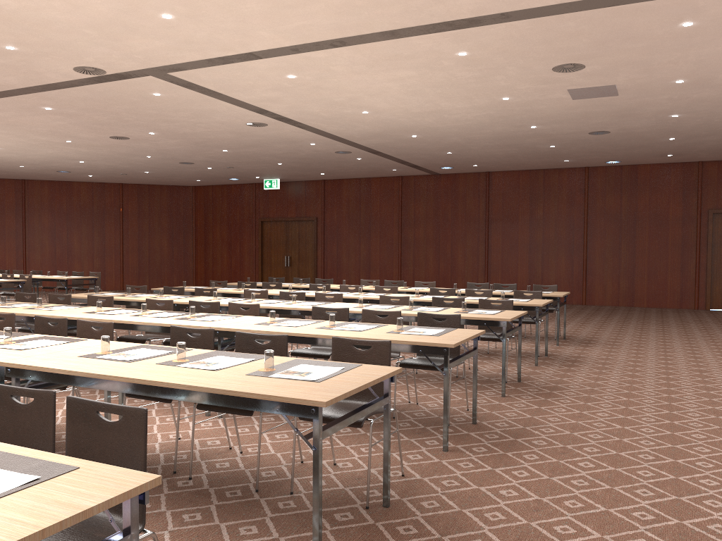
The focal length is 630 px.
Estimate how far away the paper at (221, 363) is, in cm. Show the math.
Opposite edges: (179, 366), (253, 359)
True size ~ 45.8 cm
Size in pixels = sqrt((253 - 179)**2 + (366 - 359)**2) = 74 px
Depth = focal length * true size / size in pixels = 630 * 45.8 / 74 = 389.9 cm
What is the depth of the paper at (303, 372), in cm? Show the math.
Opposite edges: (271, 377), (343, 367)
True size ~ 41.2 cm
Size in pixels = sqrt((343 - 271)**2 + (377 - 367)**2) = 73 px
Depth = focal length * true size / size in pixels = 630 * 41.2 / 73 = 355.6 cm
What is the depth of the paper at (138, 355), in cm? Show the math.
Opposite edges: (96, 358), (171, 352)
True size ~ 49.4 cm
Size in pixels = sqrt((171 - 96)**2 + (358 - 352)**2) = 75 px
Depth = focal length * true size / size in pixels = 630 * 49.4 / 75 = 415.0 cm
